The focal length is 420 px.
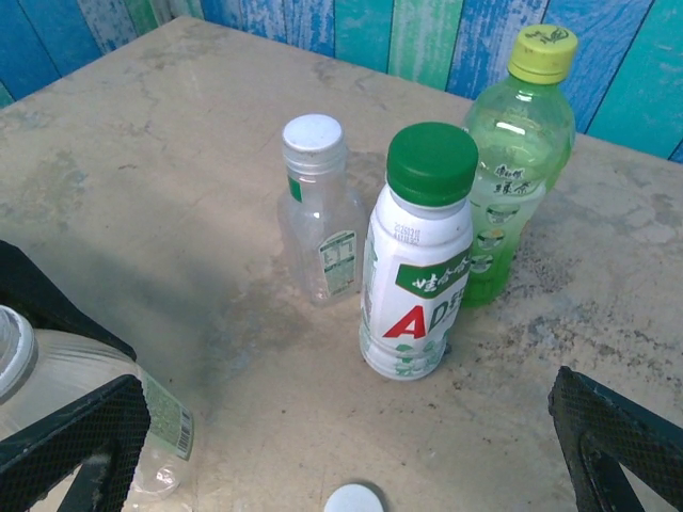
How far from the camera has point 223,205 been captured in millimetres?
450

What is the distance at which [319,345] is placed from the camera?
13.63 inches

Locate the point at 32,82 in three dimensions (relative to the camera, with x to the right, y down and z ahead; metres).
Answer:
(-0.489, -0.270, 0.654)

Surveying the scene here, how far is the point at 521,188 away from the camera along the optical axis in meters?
0.24

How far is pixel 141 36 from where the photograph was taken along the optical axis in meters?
0.70

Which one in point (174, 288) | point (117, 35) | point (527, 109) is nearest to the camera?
point (527, 109)

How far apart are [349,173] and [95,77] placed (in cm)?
44.6

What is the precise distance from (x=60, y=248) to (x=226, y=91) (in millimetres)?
307

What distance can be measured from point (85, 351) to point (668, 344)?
411 millimetres

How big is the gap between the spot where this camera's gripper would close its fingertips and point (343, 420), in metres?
0.23

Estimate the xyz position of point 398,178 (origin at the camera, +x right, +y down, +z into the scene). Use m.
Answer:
(0.025, -0.033, 0.185)

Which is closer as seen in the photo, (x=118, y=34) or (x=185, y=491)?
(x=185, y=491)

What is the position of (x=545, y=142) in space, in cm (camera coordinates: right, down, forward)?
(11.1, -6.1, 22.7)

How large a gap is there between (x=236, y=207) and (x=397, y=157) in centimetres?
29.8

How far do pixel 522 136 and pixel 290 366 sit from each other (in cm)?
23.5

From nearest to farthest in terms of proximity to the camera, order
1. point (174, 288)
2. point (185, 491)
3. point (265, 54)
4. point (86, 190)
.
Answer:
1. point (185, 491)
2. point (174, 288)
3. point (86, 190)
4. point (265, 54)

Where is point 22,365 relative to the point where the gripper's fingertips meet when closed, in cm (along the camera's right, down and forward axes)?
(-12.2, 1.0, 6.0)

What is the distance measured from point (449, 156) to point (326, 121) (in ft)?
0.36

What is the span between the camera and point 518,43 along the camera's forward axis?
20.9 centimetres

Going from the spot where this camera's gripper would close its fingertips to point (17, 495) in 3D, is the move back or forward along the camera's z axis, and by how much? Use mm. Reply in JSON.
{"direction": "back", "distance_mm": 35}

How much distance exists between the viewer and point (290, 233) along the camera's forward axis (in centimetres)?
31.4

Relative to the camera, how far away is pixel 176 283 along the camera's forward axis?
0.39 m

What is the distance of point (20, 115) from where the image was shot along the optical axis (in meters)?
0.57

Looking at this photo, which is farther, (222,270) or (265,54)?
(265,54)

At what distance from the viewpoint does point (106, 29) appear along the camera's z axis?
2.343ft

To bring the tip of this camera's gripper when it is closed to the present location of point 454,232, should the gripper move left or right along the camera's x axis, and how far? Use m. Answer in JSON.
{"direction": "right", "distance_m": 0.053}
